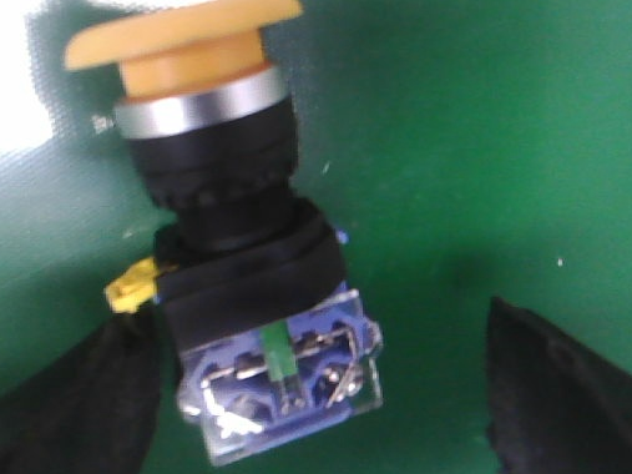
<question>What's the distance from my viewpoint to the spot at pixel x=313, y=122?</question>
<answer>Approximately 0.127 m.</answer>
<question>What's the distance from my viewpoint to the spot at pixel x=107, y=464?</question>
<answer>Approximately 0.100 m.</answer>
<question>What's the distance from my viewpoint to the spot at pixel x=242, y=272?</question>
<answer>Approximately 0.107 m.</answer>
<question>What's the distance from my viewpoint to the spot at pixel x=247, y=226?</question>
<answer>Approximately 0.107 m.</answer>
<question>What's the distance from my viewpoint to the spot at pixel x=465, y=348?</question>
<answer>Approximately 0.147 m.</answer>
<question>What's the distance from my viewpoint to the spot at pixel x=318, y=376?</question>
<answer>Approximately 0.121 m.</answer>
